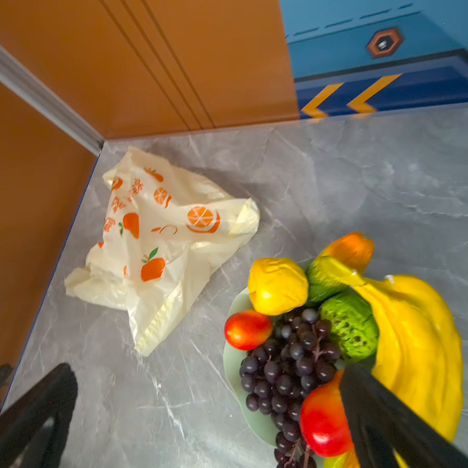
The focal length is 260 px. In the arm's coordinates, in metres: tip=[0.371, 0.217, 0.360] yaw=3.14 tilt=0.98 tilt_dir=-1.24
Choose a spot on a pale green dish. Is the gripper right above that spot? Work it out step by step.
Pale green dish: pixel (252, 425)
Where the gripper would land: (301, 363)
Offset right in the picture ≈ -0.075 m
Offset up in the picture ≈ -0.067 m
Picture right, in the arm's axes = (cos(yaw), sin(yaw)) = (cos(3.14), sin(3.14)) = (-1.000, 0.002)
Picture up, in the arm's axes = (-sin(yaw), cos(yaw)) = (-0.002, -1.000)
Move = offset right × picture right + offset up × picture up = -0.075 × (-1.000, 0.002) + (-0.067) × (-0.002, -1.000) = (0.075, 0.067) m
New position = tip + move = (0.371, 0.217) + (0.075, 0.067) = (0.446, 0.284) m
Distance to move = √(0.075² + 0.067²) = 0.101 m
Lined up (within 0.02 m)? 0.101 ≥ 0.02, so no
